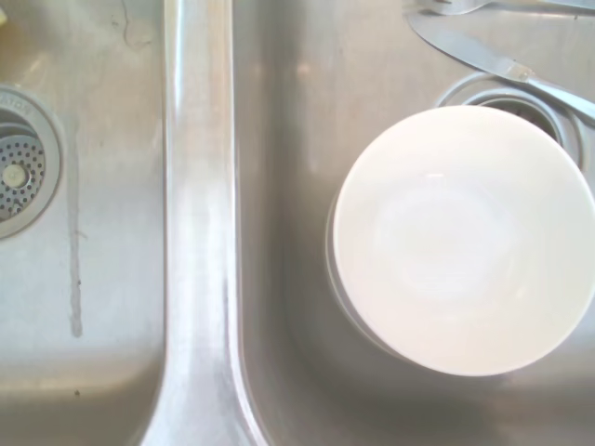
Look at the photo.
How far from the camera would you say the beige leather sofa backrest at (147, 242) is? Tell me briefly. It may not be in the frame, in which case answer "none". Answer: none
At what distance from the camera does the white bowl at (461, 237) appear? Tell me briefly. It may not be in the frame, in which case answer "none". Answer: Depth: 316 mm.
